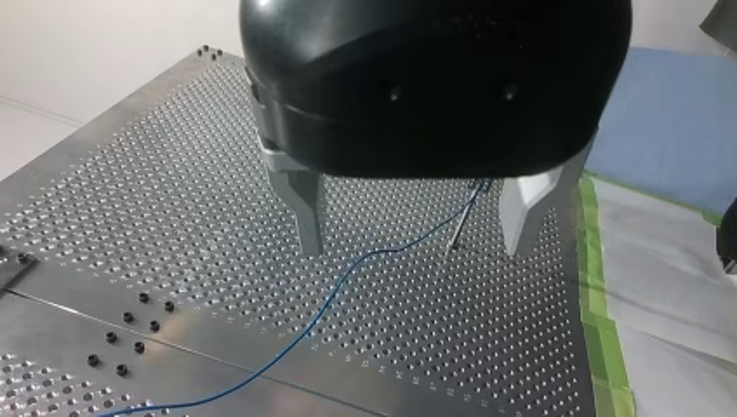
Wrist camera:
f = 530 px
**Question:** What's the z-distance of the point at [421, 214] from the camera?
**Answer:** 84.1 centimetres

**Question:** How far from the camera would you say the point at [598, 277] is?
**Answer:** 82.4 centimetres

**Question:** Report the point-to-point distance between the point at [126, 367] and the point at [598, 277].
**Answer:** 66.8 centimetres

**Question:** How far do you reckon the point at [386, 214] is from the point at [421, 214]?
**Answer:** 6.0 centimetres

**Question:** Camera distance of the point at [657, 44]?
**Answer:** 152.6 centimetres

